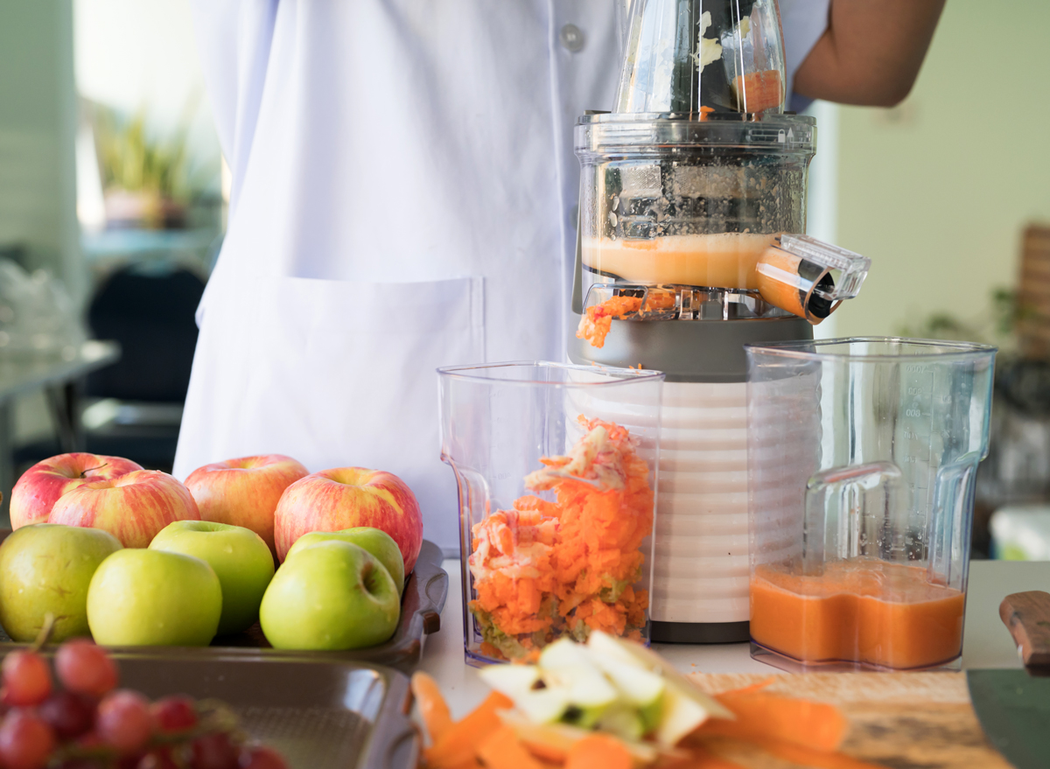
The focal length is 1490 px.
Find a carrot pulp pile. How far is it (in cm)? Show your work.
Location: (567, 549)
Opposite edges: (500, 657), (632, 438)
Span in the image = √((632 - 500)² + (657 - 438)²) = 256 px
Real span ≈ 12.9 cm
Distance = focal length × real span / span in the image = 1490 × 12.9 / 256 = 75.1 cm
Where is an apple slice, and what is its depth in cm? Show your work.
Location: (675, 691)
Opposite edges: (593, 631), (703, 722)
Span in the image = √((703 - 593)² + (722 - 631)²) = 143 px
Real span ≈ 6.0 cm
Distance = focal length × real span / span in the image = 1490 × 6.0 / 143 = 62.5 cm
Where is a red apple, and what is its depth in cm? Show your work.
Location: (127, 506)
Opposite edges: (52, 511), (195, 502)
Span in the image = √((195 - 52)² + (511 - 502)²) = 143 px
Real span ≈ 7.7 cm
Distance = focal length × real span / span in the image = 1490 × 7.7 / 143 = 80.2 cm
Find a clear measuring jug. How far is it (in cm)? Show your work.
Location: (863, 499)
Opposite edges: (844, 666), (878, 339)
Span in the image = √((878 - 844)² + (666 - 339)²) = 329 px
Real span ≈ 16.8 cm
Distance = focal length × real span / span in the image = 1490 × 16.8 / 329 = 76.1 cm
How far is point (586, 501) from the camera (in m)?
0.75
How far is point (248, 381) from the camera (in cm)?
105.2
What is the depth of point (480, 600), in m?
0.76
